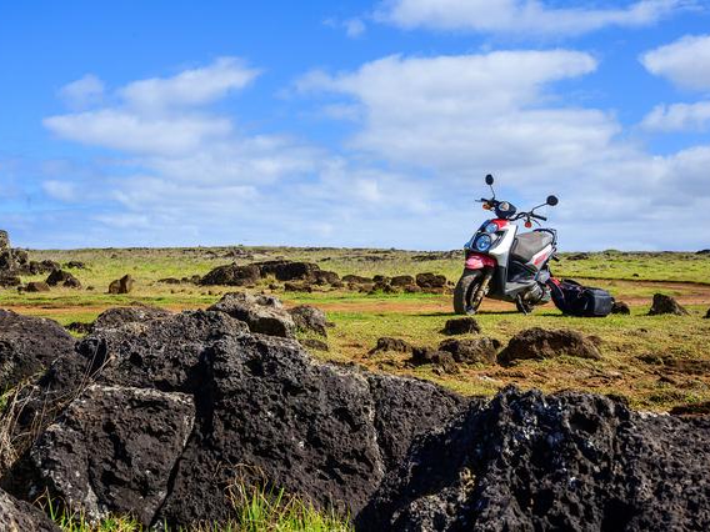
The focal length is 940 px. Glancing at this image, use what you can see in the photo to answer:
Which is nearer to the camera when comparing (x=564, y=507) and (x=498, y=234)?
(x=564, y=507)

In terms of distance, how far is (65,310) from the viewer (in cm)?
2069

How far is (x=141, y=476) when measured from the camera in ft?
16.9

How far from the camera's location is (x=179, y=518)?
16.7ft

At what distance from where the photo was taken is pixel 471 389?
10.5 m

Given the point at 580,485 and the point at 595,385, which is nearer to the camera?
the point at 580,485

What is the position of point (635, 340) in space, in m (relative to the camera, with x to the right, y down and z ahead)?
(4.47, 1.19, 14.97)

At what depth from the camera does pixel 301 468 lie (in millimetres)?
5159

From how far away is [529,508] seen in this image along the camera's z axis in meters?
3.36

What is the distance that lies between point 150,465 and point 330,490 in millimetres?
996

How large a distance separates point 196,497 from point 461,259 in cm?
5827

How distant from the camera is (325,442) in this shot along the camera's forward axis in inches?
206

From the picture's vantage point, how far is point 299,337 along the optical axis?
14.1 metres

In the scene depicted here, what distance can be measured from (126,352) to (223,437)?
1.21m

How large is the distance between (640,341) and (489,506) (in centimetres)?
1221

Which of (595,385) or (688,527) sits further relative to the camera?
(595,385)

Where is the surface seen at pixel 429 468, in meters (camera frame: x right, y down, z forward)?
(0.30, 0.83, 3.86)

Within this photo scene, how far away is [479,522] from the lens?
3256 mm

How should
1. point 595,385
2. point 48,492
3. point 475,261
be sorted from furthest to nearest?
point 475,261, point 595,385, point 48,492

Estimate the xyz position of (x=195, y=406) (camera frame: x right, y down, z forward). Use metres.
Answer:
(-0.92, 0.81, 5.44)

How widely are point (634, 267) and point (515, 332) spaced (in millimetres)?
36732

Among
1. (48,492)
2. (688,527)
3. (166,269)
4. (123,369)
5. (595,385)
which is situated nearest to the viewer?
(688,527)

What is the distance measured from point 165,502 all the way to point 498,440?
2.32 meters
